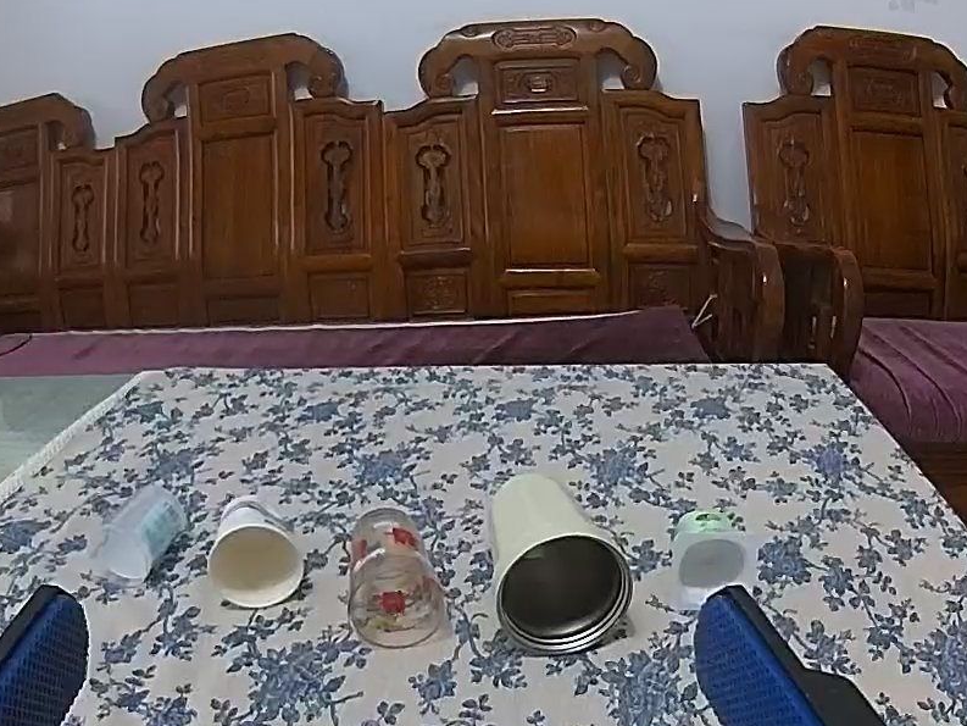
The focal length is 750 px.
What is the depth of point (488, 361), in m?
1.375
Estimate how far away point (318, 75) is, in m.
1.641
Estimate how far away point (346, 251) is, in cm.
169.0
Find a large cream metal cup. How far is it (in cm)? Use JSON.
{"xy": [561, 569], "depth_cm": 49.0}
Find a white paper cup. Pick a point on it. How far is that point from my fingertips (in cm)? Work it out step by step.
Where the fingertips would meet: pixel (397, 594), depth ≈ 12.9 cm
White paper cup: pixel (256, 564), depth ≈ 55.2 cm
Ahead = object depth - fingertip depth = 55.2 - 12.9 = 42.3 cm
Right of the fingertips ≈ -10.3 cm
Down from the fingertips ≈ 9.7 cm
Distance = sqrt(ahead^2 + right^2 + down^2) = sqrt(42.3^2 + (-10.3)^2 + 9.7^2) = 44.6 cm
